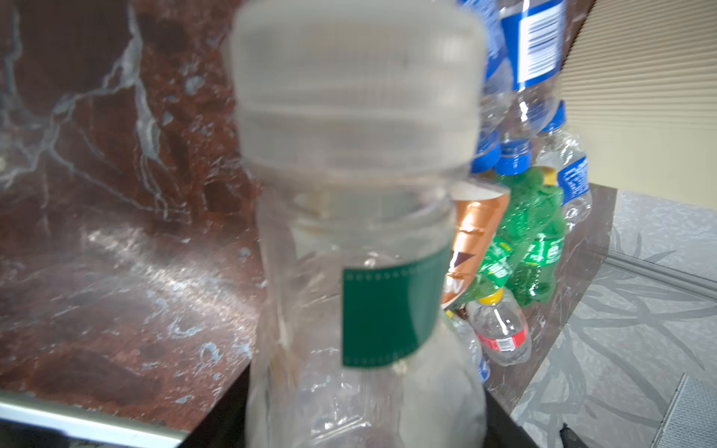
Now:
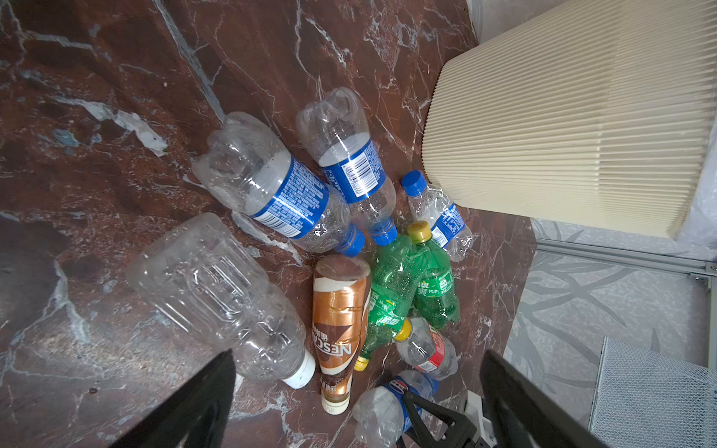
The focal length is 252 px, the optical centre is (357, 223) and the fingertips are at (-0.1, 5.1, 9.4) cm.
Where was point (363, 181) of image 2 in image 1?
[531, 59]
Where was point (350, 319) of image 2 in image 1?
[476, 246]
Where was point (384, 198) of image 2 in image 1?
[544, 101]
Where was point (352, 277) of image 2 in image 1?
[497, 187]
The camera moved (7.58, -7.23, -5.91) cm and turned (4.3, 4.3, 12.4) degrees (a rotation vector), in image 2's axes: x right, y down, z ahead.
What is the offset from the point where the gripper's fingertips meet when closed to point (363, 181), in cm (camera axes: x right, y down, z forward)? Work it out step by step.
Match in image 1: (531, 59)
Lens distortion: small
Corrected for the turn = (531, 59) rotated by (-4.3, -4.3, -12.4) degrees = (464, 62)
Shift in y = 62 − 181 = -119 px
Pixels from centre = 62 − 223 = -161 px
Depth = (focal length × move down − pixels from centre × move ahead) / shift = (252 × (-7.23) − (-161) × (-5.91)) / (-119) = (-1821.96 − 951.51) / (-119) = -2773.47 / (-119) = 23.3 cm
Right of the camera ≈ 0.6 cm
Down from the camera ≈ -3.6 cm
Offset = (right, down, depth) − fingertips = (0.6, -3.6, 23.3) − (-0.1, 5.1, 9.4) = (0.7, -8.7, 13.9) cm
Between the fingers? no
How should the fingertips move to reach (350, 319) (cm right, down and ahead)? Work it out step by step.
Match in image 1: (476, 246)
Lens distortion: small
Corrected for the turn = (476, 246) rotated by (-4.3, -4.3, -12.4) degrees = (458, 241)
Shift in x = 458 − 350 = 108 px
Pixels from centre = 458 − 357 = 101 px
Depth = (focal length × move right − pixels from centre × move ahead) / shift = (252 × 7.58 − 101 × (-5.91)) / 108 = (1910.16 − (-596.91)) / 108 = 2507.07 / 108 = 23.2 cm
Right of the camera ≈ -0.6 cm
Down from the camera ≈ 8.2 cm
Offset = (right, down, depth) − fingertips = (-0.6, 8.2, 23.2) − (-0.1, 5.1, 9.4) = (-0.5, 3.1, 13.8) cm
Between the fingers? no
